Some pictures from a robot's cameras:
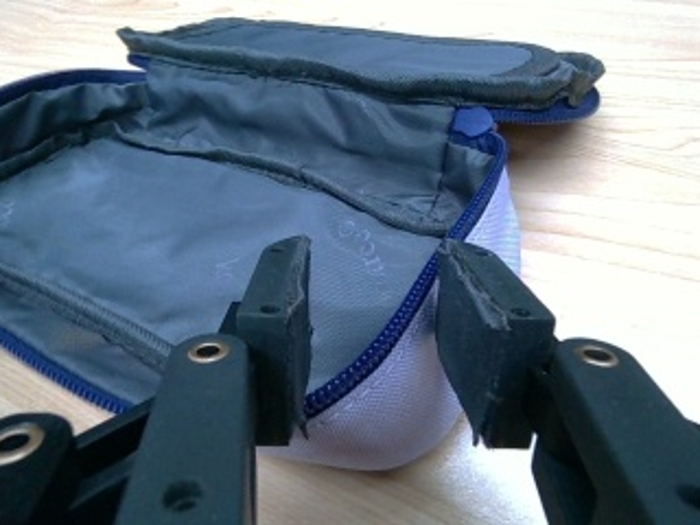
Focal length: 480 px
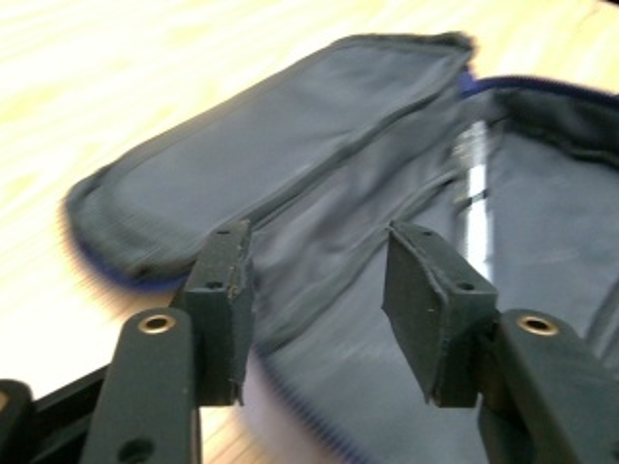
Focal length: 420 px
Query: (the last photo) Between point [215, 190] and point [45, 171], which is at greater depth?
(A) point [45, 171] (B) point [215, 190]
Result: (A)
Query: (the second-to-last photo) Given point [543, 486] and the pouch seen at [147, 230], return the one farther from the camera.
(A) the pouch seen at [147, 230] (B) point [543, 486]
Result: (A)
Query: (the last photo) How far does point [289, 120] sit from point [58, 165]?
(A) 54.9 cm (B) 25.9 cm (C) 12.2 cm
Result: (C)
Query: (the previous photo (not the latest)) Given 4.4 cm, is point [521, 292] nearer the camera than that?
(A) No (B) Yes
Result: (A)
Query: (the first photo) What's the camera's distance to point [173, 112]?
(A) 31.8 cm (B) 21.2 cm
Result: (B)
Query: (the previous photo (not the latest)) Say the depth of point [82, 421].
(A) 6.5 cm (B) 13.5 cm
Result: (B)
